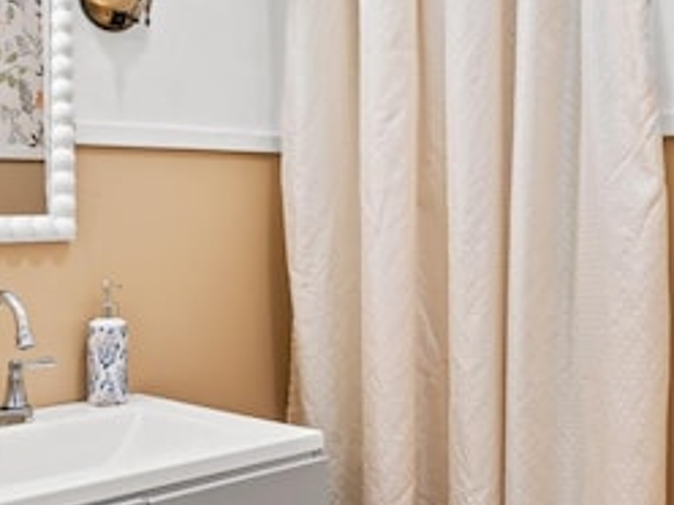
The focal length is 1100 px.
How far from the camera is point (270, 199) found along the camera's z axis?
217 cm

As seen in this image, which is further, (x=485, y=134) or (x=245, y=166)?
(x=245, y=166)

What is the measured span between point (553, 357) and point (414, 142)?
44 cm

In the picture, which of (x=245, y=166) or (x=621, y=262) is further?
(x=245, y=166)

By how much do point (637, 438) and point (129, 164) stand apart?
98cm

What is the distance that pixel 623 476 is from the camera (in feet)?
5.46

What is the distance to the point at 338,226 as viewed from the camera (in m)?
2.06

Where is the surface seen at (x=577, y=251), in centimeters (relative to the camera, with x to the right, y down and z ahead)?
(39, 0, 175)

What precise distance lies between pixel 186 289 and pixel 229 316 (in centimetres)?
11

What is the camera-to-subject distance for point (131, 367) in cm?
198

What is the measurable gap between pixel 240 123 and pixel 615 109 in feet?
2.51

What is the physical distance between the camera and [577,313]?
1.75 metres

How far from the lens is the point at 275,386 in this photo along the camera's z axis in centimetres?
219

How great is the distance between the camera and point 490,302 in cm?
181

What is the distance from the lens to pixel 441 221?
1.97 metres

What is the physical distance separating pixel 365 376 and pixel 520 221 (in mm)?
413

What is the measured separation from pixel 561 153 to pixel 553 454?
0.50 m

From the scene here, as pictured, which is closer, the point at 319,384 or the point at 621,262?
the point at 621,262

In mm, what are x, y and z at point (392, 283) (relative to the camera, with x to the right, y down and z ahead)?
(99, 54, 1916)

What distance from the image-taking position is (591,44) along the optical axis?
1685 mm

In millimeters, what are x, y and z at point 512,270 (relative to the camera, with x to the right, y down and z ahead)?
(287, 29, 1776)
